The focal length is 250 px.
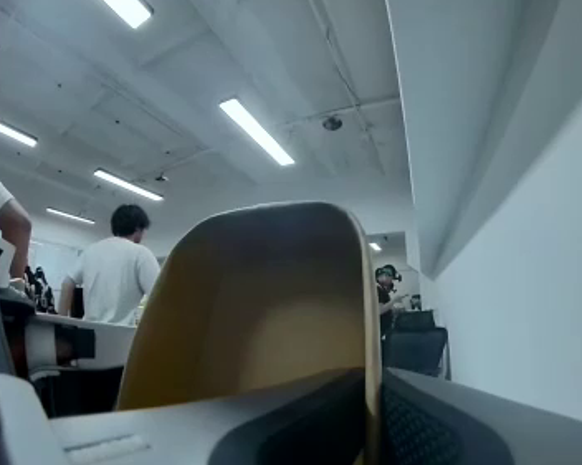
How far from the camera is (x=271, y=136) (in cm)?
275.5

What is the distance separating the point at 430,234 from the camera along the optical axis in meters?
1.150

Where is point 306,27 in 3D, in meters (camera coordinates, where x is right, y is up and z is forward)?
(0.018, 1.702, 1.822)

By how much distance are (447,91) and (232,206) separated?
187.50 inches

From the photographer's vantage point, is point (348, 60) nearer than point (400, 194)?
Yes

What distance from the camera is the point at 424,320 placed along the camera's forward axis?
5.340 ft

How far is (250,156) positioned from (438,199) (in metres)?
3.520

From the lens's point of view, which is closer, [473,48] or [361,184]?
[473,48]

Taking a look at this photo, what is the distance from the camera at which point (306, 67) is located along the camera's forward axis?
221.4 cm

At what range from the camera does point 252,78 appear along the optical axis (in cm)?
245.0

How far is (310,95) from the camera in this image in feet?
8.367

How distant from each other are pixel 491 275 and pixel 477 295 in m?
0.209

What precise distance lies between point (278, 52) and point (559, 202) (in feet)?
8.321

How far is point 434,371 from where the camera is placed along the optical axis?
137.2cm

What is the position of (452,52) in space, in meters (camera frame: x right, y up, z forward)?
(0.205, 0.266, 0.264)

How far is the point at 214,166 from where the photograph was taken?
4.309m

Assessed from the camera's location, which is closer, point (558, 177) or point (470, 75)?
point (558, 177)
